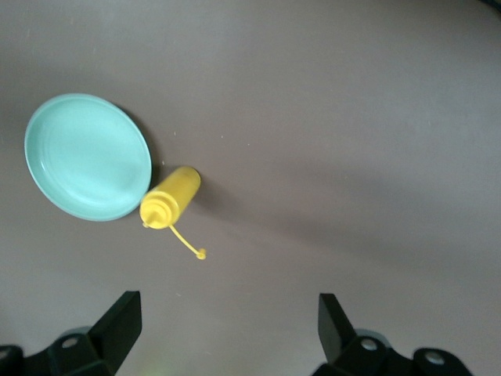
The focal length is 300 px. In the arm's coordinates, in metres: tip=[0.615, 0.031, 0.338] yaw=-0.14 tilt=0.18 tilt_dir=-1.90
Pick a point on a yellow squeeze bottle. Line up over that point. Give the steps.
Yellow squeeze bottle: pixel (164, 204)
Where the gripper would land: (250, 165)
Gap right in the image: about -0.095 m
Gap up in the image: about -0.012 m
Image right, in the arm's axes = (cos(yaw), sin(yaw)) = (cos(-0.14), sin(-0.14)) = (0.990, -0.140)
Image up, in the arm's axes = (-sin(yaw), cos(yaw)) = (0.140, 0.990)
Move = gap right * image right + gap up * image up = -0.095 * (0.990, -0.140) + (-0.012) * (0.140, 0.990) = (-0.096, 0.001) m
Target = tip + move = (0.615, 0.031) + (-0.096, 0.001) = (0.519, 0.032) m
Distance to move = sqrt((-0.096)^2 + 0.001^2) = 0.096 m
Already lined up (within 0.02 m)? 0.096 >= 0.02, so no
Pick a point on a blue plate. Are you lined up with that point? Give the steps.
Blue plate: pixel (89, 160)
Where the gripper would land: (250, 165)
Gap right in the image: about -0.260 m
Gap up in the image: about 0.011 m
Image right, in the arm's axes = (cos(yaw), sin(yaw)) = (cos(-0.14), sin(-0.14)) = (0.990, -0.140)
Image up, in the arm's axes = (-sin(yaw), cos(yaw)) = (0.140, 0.990)
Move = gap right * image right + gap up * image up = -0.260 * (0.990, -0.140) + 0.011 * (0.140, 0.990) = (-0.256, 0.047) m
Target = tip + move = (0.615, 0.031) + (-0.256, 0.047) = (0.359, 0.078) m
Distance to move = sqrt((-0.256)^2 + 0.047^2) = 0.260 m
Lined up (within 0.02 m)? 0.260 >= 0.02, so no
